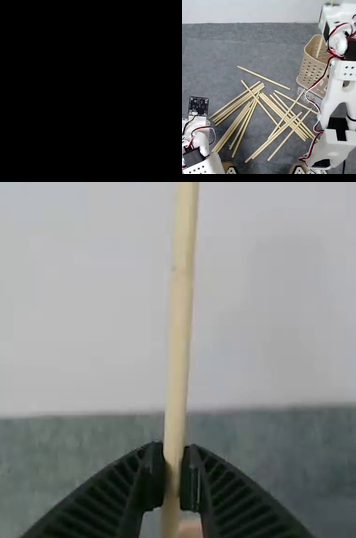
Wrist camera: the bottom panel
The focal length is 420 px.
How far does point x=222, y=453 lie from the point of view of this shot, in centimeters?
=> 43.2
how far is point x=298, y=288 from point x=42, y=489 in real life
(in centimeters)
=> 30.2
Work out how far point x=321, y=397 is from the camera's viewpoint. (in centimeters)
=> 46.5
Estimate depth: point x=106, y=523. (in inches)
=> 3.6
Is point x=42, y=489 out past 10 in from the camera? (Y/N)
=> Y.
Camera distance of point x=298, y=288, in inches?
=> 14.3
